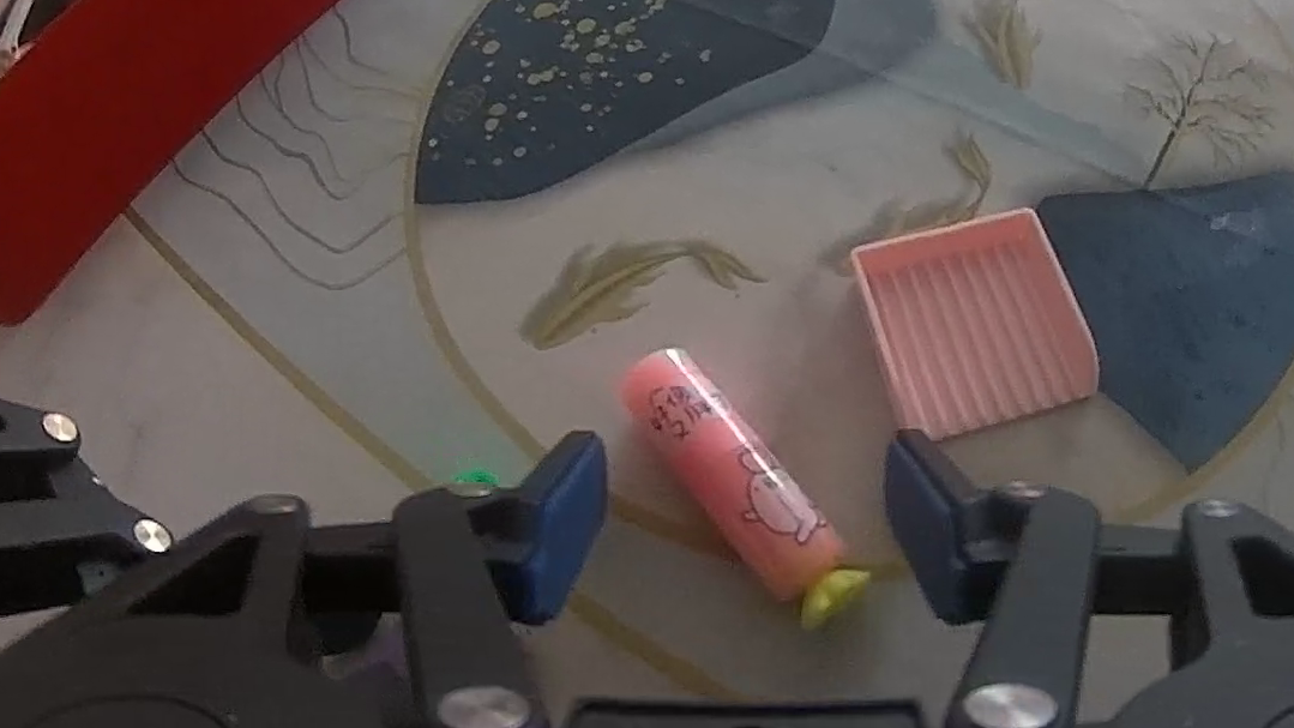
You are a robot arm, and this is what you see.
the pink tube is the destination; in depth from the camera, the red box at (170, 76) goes closer
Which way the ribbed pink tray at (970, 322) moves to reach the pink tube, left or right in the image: left.
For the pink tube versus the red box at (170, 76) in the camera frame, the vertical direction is down.
